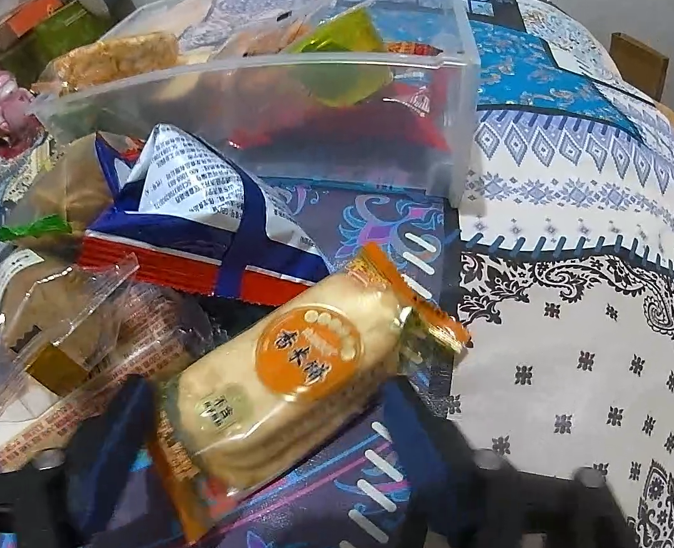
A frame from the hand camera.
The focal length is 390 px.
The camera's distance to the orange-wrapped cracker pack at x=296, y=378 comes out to 10.0 centimeters.
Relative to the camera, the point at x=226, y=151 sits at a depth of 18.2 centimeters.
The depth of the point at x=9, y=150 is 65.7 centimeters.
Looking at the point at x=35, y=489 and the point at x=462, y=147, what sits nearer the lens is the point at x=35, y=489.
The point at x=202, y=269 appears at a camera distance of 10.9 centimeters.
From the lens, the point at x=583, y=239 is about 14.7 centimeters away.
